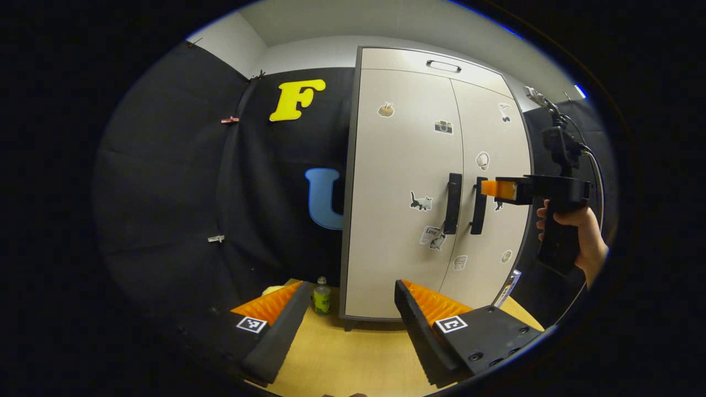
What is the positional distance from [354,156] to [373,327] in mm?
686

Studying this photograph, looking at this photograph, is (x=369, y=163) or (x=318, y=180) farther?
(x=318, y=180)

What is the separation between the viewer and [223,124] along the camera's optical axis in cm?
73.0

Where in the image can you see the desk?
(353, 353)

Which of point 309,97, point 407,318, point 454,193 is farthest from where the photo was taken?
point 309,97

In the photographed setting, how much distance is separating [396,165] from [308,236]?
61.9 centimetres

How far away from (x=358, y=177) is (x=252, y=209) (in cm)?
71.9

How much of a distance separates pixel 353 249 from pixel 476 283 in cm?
38.1

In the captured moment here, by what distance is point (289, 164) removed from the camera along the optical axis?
0.806 meters

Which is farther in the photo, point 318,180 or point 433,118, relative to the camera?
point 318,180

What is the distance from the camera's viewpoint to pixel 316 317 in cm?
56.4

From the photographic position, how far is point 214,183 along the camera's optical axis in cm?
77.4

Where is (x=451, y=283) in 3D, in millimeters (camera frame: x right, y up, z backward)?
(267, -250, -372)

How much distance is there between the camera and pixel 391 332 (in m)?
0.484

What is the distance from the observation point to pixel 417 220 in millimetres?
376

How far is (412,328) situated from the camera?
0.079m

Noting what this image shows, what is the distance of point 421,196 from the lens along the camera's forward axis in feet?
1.212

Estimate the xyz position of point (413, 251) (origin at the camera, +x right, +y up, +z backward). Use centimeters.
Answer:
(14.4, -13.3, -38.3)
